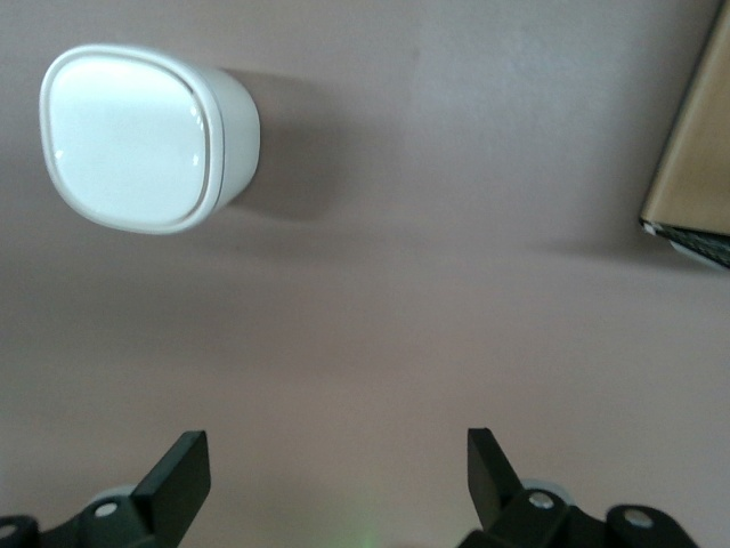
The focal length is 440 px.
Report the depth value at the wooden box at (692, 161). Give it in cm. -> 40.3
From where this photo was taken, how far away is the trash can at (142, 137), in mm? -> 314
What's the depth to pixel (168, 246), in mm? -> 491
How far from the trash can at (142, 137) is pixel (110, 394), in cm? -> 40.3
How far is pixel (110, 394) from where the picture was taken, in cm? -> 57.1
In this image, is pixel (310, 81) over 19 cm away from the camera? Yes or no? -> Yes
